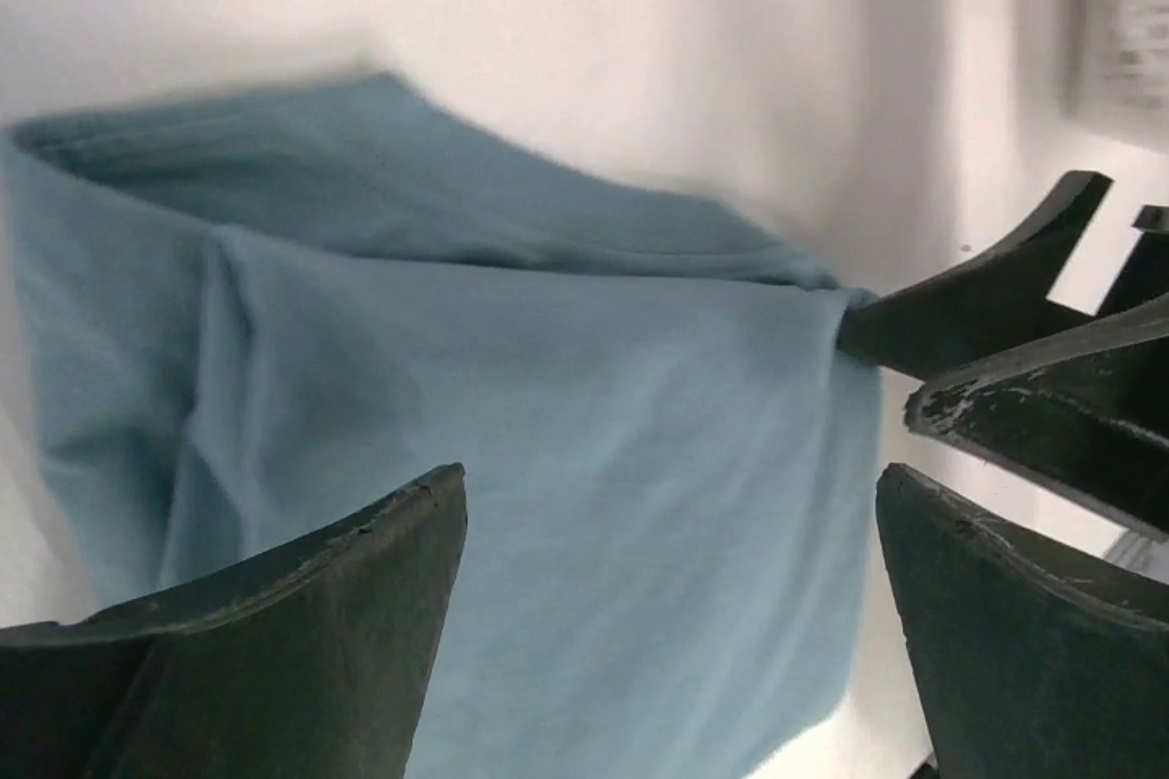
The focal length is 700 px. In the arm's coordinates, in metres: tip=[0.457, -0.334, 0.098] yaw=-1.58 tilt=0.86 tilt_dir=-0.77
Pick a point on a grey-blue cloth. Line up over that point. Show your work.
Grey-blue cloth: at (345, 301)
Going straight down, the gripper lands at: (528, 407)
Gap right in the image ≈ -0.043 m
Gap up in the image ≈ 0.035 m
Image right, in the arm's axes = (cos(yaw), sin(yaw)) = (cos(-1.58), sin(-1.58)) = (-0.009, -1.000)
Image up, in the arm's axes = (-sin(yaw), cos(yaw)) = (1.000, -0.009)
Move = gap right × image right + gap up × image up = -0.043 × (-0.009, -1.000) + 0.035 × (1.000, -0.009) = (0.035, 0.043) m
New position = tip + move = (0.457, -0.334) + (0.035, 0.043) = (0.492, -0.291) m
Length of the move = √(0.035² + 0.043²) = 0.055 m
Lined up already (within 0.02 m)? 0.055 ≥ 0.02, so no
